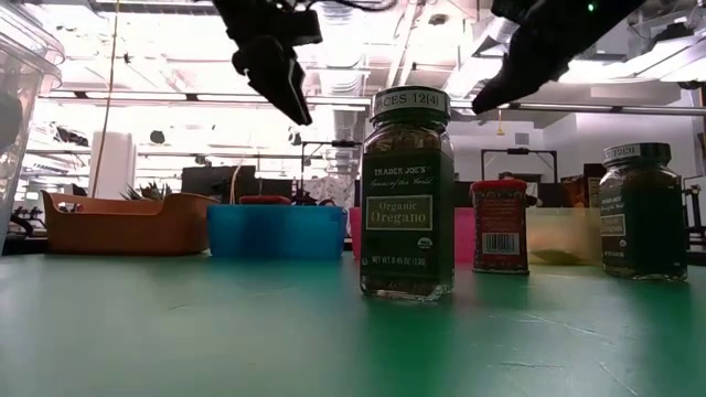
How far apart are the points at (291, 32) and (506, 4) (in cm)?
24.8
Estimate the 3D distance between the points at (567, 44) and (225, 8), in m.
0.379
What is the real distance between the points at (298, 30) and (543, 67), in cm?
28.3
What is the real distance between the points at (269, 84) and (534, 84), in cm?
29.6
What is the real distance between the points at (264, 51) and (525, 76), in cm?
27.1
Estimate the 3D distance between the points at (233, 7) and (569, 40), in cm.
36.9
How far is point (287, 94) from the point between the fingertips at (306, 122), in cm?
5.7
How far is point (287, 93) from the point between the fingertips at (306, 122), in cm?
5.8
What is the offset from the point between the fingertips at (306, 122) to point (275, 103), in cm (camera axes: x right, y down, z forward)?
-3.2, -1.5, -4.7
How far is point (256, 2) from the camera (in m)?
0.450
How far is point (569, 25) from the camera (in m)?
0.292
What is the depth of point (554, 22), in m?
0.295
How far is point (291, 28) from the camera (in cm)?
44.7
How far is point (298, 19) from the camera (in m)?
0.445
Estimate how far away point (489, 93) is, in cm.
37.6
